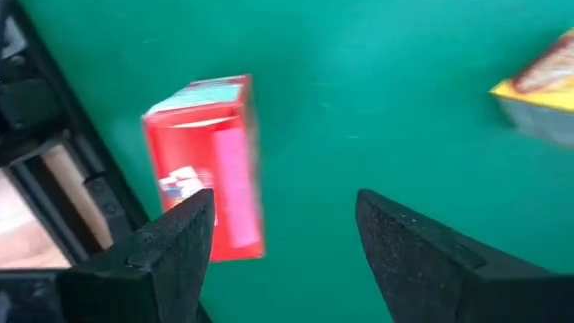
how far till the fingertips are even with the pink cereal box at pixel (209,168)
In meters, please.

0.025m.

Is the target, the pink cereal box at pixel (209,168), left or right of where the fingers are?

Left.

